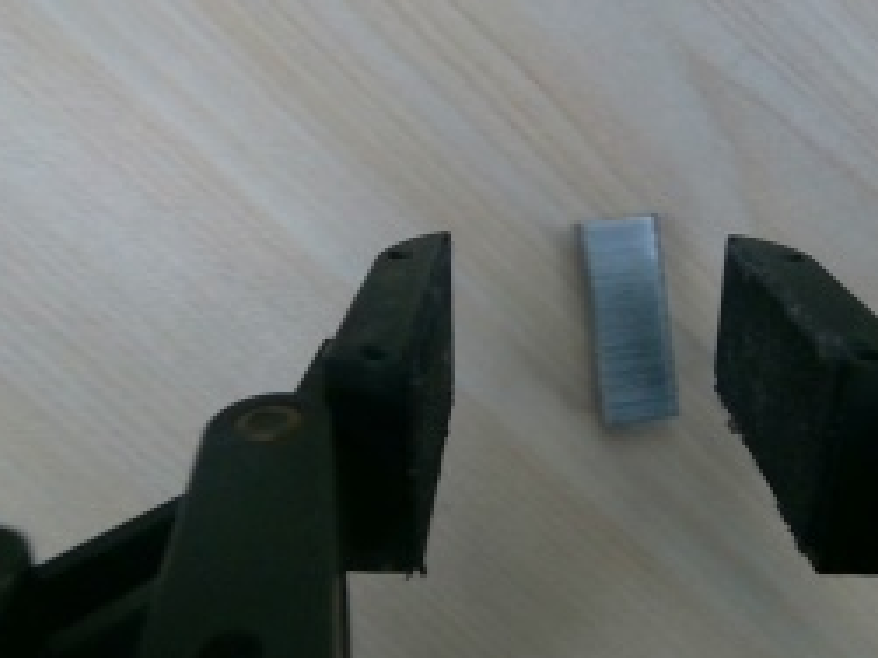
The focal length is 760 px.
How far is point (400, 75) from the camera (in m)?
0.133
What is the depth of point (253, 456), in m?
0.064
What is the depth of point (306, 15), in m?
0.132
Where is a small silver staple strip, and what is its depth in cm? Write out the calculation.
Position in the image: (634, 390)
Opposite edges: (617, 221), (642, 423)
Apparent span = sqrt((642 - 617)**2 + (423 - 221)**2) = 204 px
Real span ~ 3.4 cm
Distance = focal length * real span / apparent span = 760 * 3.4 / 204 = 12.7 cm
